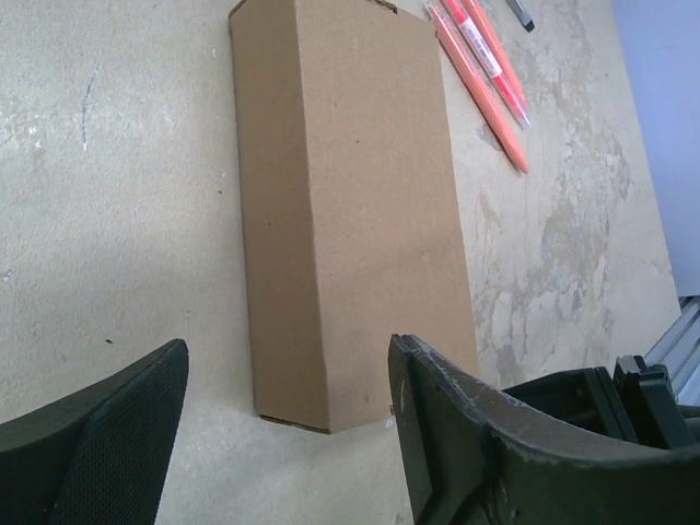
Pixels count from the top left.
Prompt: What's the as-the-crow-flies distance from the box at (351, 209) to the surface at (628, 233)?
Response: About 0.458 m.

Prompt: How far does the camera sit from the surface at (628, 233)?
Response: Its depth is about 0.527 m.

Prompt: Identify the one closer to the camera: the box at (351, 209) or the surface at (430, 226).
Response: Looks like the box at (351, 209).

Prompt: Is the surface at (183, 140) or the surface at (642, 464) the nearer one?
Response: The surface at (642, 464) is closer.

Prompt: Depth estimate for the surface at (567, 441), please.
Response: Approximately 0.075 m.

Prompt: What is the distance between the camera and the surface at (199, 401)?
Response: The depth is 0.185 m.

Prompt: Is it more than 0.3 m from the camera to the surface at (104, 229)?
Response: no

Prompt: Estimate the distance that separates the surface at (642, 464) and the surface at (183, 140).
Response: Estimated: 0.193 m.

